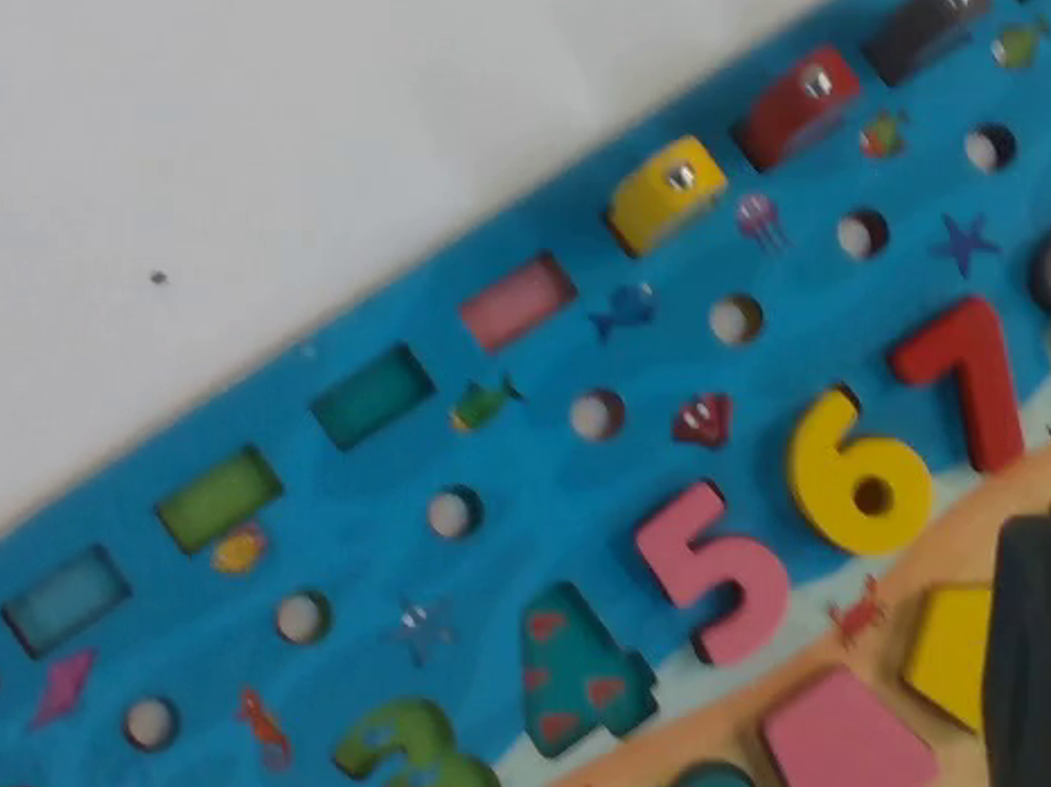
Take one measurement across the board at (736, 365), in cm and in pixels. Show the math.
Real size ≈ 16.2 cm
Edge pixels: (599, 151), (981, 748)
Apparent size = √((981 - 599)² + (748 - 151)²) = 709 px
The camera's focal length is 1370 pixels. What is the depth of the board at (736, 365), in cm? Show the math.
Distance = focal length · real size / apparent size = 1370 · 16.2 / 709 = 31.3 cm
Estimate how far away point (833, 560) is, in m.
0.311
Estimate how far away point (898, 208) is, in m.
0.322
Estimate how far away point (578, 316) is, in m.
0.308
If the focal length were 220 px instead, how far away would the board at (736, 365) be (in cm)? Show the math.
Distance = focal length · real size / apparent size = 220 · 16.2 / 709 = 5.0 cm
